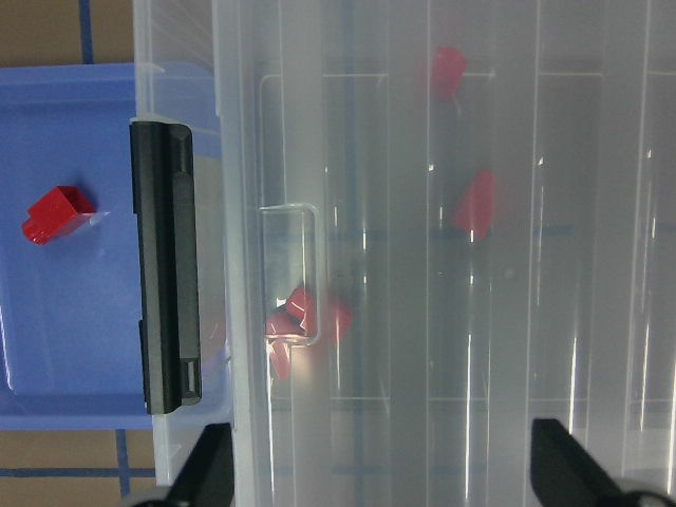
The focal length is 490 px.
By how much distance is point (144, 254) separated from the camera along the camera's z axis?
288 millimetres

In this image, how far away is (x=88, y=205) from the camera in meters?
0.455

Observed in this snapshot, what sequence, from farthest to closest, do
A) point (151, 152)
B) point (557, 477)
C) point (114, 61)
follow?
point (114, 61) > point (151, 152) > point (557, 477)

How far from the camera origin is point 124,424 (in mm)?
460

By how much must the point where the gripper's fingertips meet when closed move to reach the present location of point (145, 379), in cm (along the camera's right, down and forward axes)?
(-13.2, 1.8, 13.8)

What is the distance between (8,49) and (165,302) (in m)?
0.329

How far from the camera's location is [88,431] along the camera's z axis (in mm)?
487

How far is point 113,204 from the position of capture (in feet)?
1.501

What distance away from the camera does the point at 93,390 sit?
479mm

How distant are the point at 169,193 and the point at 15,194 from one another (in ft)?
0.878

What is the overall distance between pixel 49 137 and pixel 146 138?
0.782 ft

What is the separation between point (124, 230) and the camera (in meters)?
0.460

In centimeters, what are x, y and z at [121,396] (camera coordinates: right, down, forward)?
(-21.3, 13.8, 47.7)

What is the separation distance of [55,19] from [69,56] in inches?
1.34

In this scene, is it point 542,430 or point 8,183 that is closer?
point 542,430

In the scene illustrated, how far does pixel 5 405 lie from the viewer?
18.50 inches

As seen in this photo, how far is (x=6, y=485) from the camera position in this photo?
49.8 centimetres

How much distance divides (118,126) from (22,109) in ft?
0.297

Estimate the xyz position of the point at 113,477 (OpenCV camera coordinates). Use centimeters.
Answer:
(-23.0, 22.5, 49.4)

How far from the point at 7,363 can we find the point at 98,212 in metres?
0.178

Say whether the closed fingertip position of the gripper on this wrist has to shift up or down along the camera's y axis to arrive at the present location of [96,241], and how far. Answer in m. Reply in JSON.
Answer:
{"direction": "up", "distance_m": 0.071}

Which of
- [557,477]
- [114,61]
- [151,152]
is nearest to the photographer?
[557,477]

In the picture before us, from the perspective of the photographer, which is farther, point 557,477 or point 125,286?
point 125,286

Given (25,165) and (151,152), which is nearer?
(151,152)

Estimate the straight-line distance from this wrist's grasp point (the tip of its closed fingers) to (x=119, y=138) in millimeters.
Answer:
397

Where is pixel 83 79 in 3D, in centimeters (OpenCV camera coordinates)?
(-22.1, -15.1, 42.1)

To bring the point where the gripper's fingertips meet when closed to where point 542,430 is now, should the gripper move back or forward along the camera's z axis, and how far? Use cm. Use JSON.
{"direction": "back", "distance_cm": 2.3}
